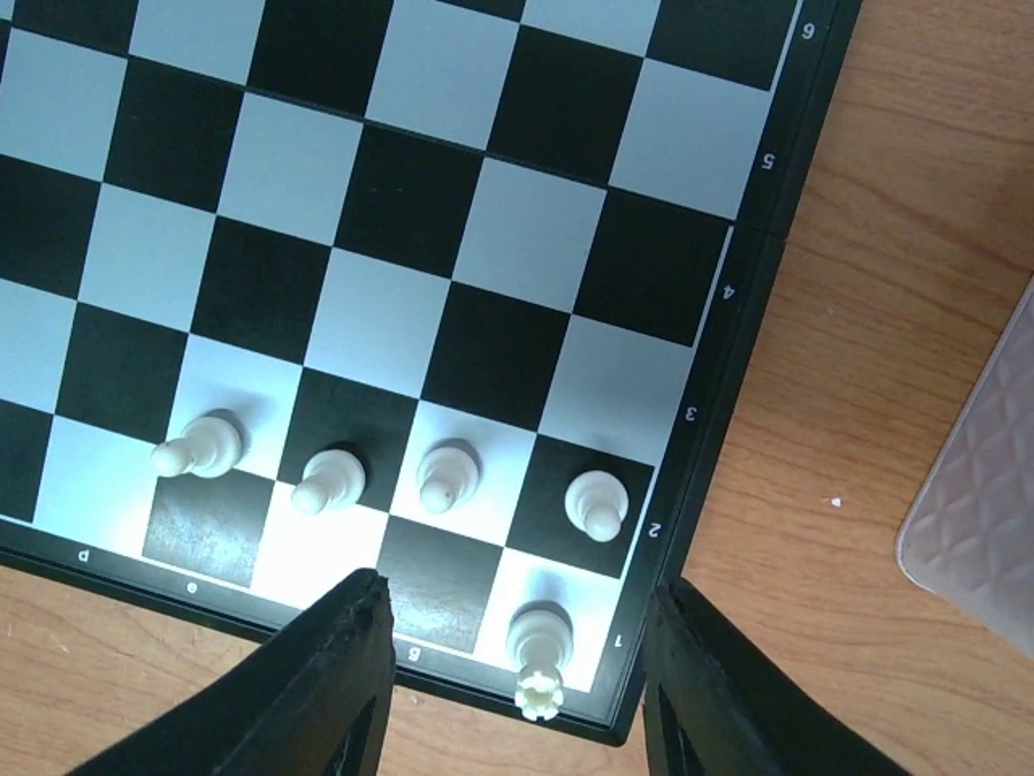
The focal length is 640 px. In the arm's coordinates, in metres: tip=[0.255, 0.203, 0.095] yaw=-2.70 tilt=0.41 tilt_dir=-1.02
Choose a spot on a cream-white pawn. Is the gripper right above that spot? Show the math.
Cream-white pawn: at (598, 497)
Going straight down, the gripper lands at: (540, 489)
Gap right in the picture ≈ 0.014 m
Gap up in the picture ≈ 0.001 m
Picture right, in the arm's axes = (cos(yaw), sin(yaw)) = (cos(-2.70), sin(-2.70)) = (-0.904, -0.427)
Picture up, in the arm's axes = (-sin(yaw), cos(yaw)) = (0.427, -0.904)
Move = gap right · picture right + gap up · picture up = 0.014 · (-0.904, -0.427) + 0.001 · (0.427, -0.904) = (-0.012, -0.007) m
Target = tip + move = (0.255, 0.203) + (-0.012, -0.007) = (0.243, 0.196) m
Distance to move = √((-0.012)² + (-0.007)²) = 0.014 m
Lined up (within 0.02 m)? 0.014 < 0.02, so yes
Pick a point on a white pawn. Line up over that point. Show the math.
White pawn: at (205, 451)
Going straight down, the gripper lands at: (540, 489)
Gap right in the picture ≈ -0.083 m
Gap up in the picture ≈ 0.013 m
Picture right, in the arm's axes = (cos(yaw), sin(yaw)) = (cos(-2.70), sin(-2.70)) = (-0.904, -0.427)
Picture up, in the arm's axes = (-sin(yaw), cos(yaw)) = (0.427, -0.904)
Move = gap right · picture right + gap up · picture up = -0.083 · (-0.904, -0.427) + 0.013 · (0.427, -0.904) = (0.081, 0.024) m
Target = tip + move = (0.255, 0.203) + (0.081, 0.024) = (0.336, 0.227) m
Distance to move = √(0.081² + 0.024²) = 0.084 m
Lined up to begin with (within 0.02 m)? 0.084 ≥ 0.02, so no
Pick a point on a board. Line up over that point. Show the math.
Board: at (382, 230)
Going straight down, the gripper lands at: (540, 489)
Gap right in the picture ≈ -0.040 m
Gap up in the picture ≈ 0.068 m
Picture right, in the arm's axes = (cos(yaw), sin(yaw)) = (cos(-2.70), sin(-2.70)) = (-0.904, -0.427)
Picture up, in the arm's axes = (-sin(yaw), cos(yaw)) = (0.427, -0.904)
Move = gap right · picture right + gap up · picture up = -0.040 · (-0.904, -0.427) + 0.068 · (0.427, -0.904) = (0.065, -0.044) m
Target = tip + move = (0.255, 0.203) + (0.065, -0.044) = (0.320, 0.159) m
Distance to move = √(0.065² + (-0.044)²) = 0.078 m
Lined up to begin with (within 0.02 m)? 0.078 ≥ 0.02, so no
